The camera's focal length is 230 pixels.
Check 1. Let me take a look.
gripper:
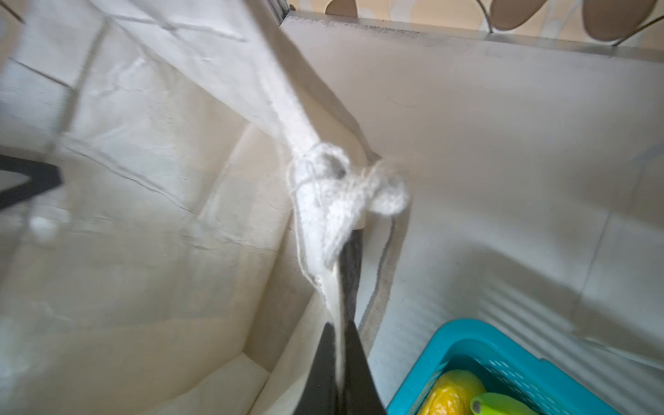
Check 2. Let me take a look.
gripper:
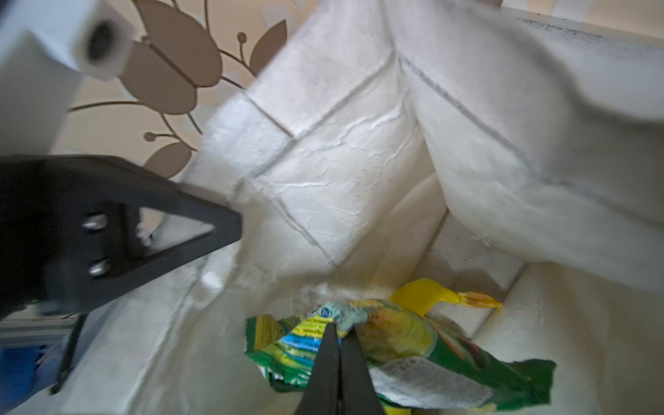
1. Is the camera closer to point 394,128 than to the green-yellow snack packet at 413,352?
no
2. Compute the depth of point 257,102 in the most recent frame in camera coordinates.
0.101 m
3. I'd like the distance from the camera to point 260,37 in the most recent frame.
0.434 m
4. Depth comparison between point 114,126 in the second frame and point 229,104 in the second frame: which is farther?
point 114,126 in the second frame
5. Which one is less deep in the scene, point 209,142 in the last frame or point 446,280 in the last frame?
point 209,142 in the last frame
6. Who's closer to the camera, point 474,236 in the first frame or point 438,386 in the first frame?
point 438,386 in the first frame
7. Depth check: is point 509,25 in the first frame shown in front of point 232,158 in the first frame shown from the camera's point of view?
no
